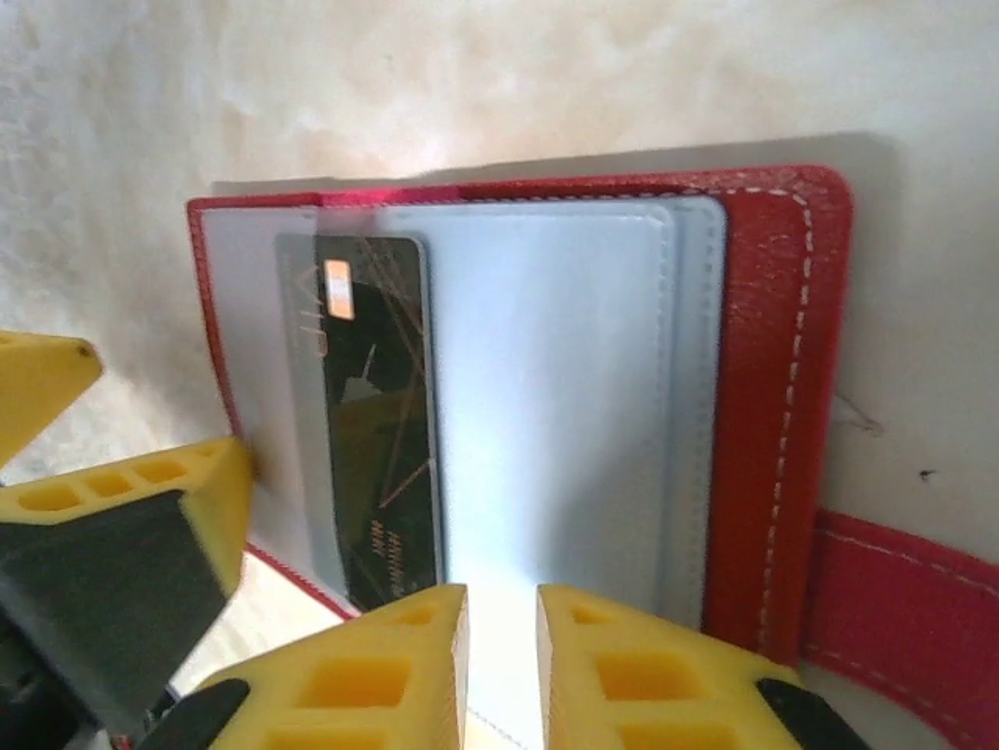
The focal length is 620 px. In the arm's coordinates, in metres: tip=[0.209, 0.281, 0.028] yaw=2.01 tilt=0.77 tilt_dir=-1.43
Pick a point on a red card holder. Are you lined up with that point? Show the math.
Red card holder: at (789, 211)
Where the gripper would land, going straight down: (563, 575)
Offset right in the picture ≈ 0.030 m
Offset up in the picture ≈ 0.059 m
Picture right, in the arm's axes = (cos(yaw), sin(yaw)) = (cos(2.01), sin(2.01)) = (-0.425, 0.905)
Picture up, in the arm's axes = (-sin(yaw), cos(yaw)) = (-0.905, -0.425)
Move = offset right × picture right + offset up × picture up = 0.030 × (-0.425, 0.905) + 0.059 × (-0.905, -0.425) = (-0.066, 0.002) m
Goal = tip + move = (0.209, 0.281) + (-0.066, 0.002) = (0.143, 0.283) m
Length of the move = √((-0.066)² + 0.002²) = 0.066 m
Lined up (within 0.02 m)? 0.066 ≥ 0.02, so no
